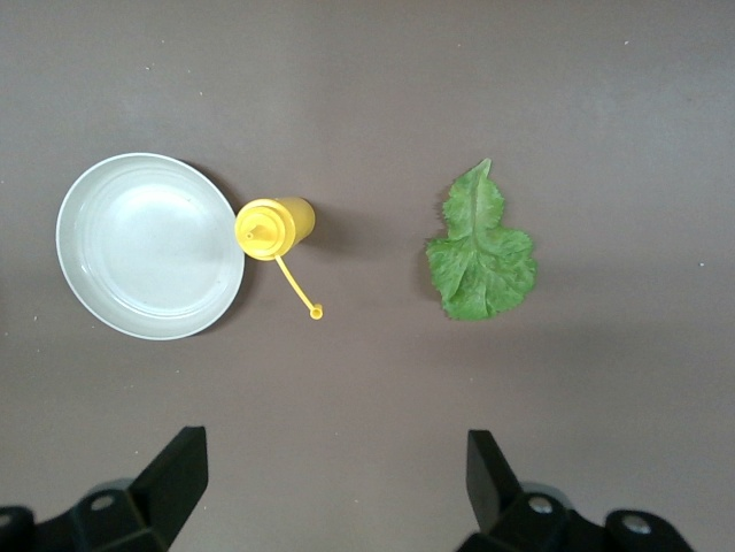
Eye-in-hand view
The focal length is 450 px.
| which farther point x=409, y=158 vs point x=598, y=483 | point x=598, y=483 |
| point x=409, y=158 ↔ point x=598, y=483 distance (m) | 0.456 |
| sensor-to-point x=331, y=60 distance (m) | 0.445 |
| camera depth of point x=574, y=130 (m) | 0.455 |
